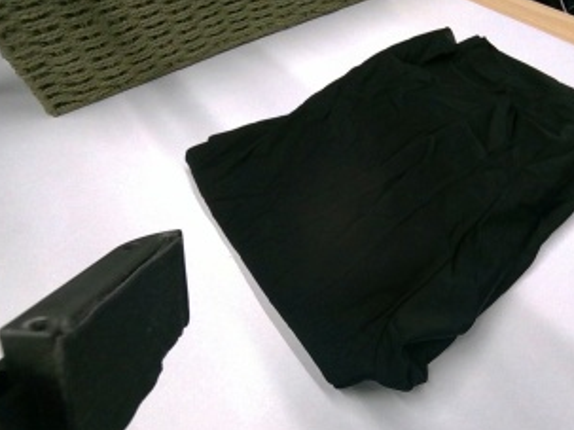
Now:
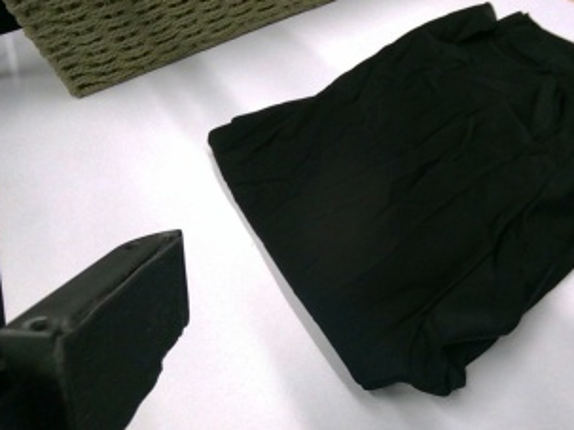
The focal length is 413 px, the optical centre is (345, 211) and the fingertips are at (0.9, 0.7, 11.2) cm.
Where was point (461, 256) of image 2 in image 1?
[422, 264]
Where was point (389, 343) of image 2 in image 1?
[357, 345]
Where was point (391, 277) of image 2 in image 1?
[358, 284]
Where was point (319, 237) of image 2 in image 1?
[292, 249]
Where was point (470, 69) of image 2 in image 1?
[432, 89]
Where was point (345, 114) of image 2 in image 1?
[317, 132]
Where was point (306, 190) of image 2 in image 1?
[280, 205]
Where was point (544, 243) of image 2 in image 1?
[497, 250]
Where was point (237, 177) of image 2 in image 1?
[214, 193]
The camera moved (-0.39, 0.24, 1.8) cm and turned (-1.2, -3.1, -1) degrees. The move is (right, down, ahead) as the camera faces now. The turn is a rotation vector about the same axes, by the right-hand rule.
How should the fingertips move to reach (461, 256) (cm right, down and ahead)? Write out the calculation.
Match in image 1: (422, 264)
Lens distortion: small
Corrected for the turn = (422, 264) rotated by (1.2, 3.1, 1) degrees = (444, 257)
Disparity in x = 444 - 461 = -17 px
Pixels from centre = 444 - 345 = 99 px
Depth = (focal length × move right - pixels from centre × move ahead) / disparity = (413 × (-0.39) - 99 × 1.8) / (-17) = (-161.07 - 178.2) / (-17) = -339.27 / (-17) = 20.0 cm
Right of the camera = (x - centre x) × depth / focal length = (461 - 345) × 20.0 / 413 = 5.6 cm
Down from the camera = (y - centre y) × depth / focal length = (256 - 211) × 20.0 / 413 = 2.2 cm
From the fingertips = (right, down, depth) - fingertips = (5.6, 2.2, 20.0) - (0.9, 0.7, 11.2) = (4.7, 1.5, 8.8) cm
Between the fingers? no
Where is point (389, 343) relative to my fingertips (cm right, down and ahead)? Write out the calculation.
Match in image 1: (357, 345)
Lens distortion: small
Corrected for the turn = (357, 345) rotated by (1.2, 3.1, 1) degrees = (377, 336)
Disparity in x = 377 - 389 = -12 px
Pixels from centre = 377 - 345 = 32 px
Depth = (focal length × move right - pixels from centre × move ahead) / disparity = (413 × (-0.39) - 32 × 1.8) / (-12) = (-161.07 - 57.6) / (-12) = -218.67 / (-12) = 18.2 cm
Right of the camera = (x - centre x) × depth / focal length = (389 - 345) × 18.2 / 413 = 1.9 cm
Down from the camera = (y - centre y) × depth / focal length = (343 - 211) × 18.2 / 413 = 5.8 cm
From the fingertips = (right, down, depth) - fingertips = (1.9, 5.8, 18.2) - (0.9, 0.7, 11.2) = (1.0, 5.1, 7.0) cm
Between the fingers? no
